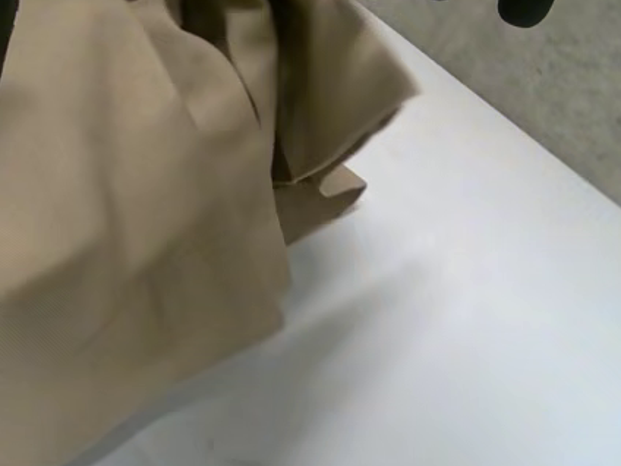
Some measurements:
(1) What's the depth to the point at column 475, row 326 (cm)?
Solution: 33.7 cm
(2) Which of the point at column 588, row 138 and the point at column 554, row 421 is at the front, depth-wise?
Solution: the point at column 554, row 421
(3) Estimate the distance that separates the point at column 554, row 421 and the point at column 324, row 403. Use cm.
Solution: 13.5 cm
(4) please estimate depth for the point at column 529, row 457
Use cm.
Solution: 29.7 cm
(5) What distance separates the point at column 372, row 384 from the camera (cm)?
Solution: 27.4 cm
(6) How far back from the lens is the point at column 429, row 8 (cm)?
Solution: 65.3 cm
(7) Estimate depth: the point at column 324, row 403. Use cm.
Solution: 26.2 cm
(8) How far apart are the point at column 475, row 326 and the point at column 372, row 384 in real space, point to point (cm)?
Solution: 9.1 cm
